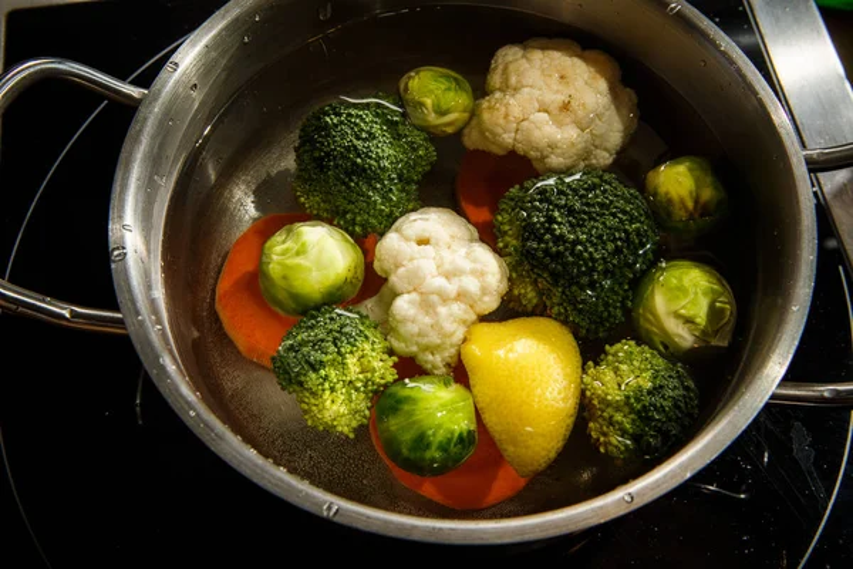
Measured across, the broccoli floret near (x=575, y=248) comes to 56 millimeters.
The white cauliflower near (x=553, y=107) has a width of 58 millimeters.
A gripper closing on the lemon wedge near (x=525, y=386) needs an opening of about 35 millimeters.
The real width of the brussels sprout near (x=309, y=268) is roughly 35 millimeters.
